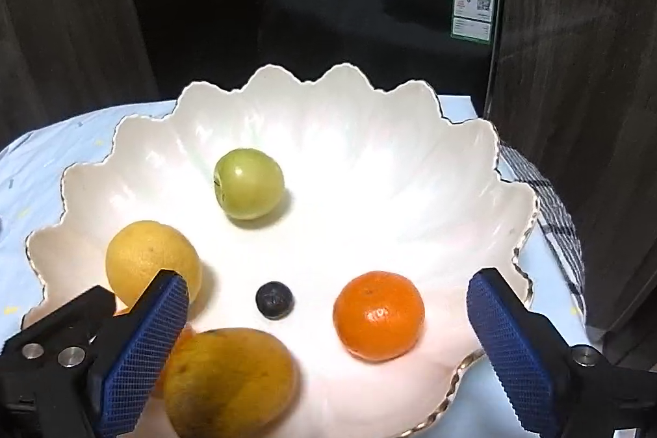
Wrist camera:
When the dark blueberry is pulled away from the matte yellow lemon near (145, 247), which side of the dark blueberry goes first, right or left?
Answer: right
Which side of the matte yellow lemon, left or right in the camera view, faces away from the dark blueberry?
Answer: left
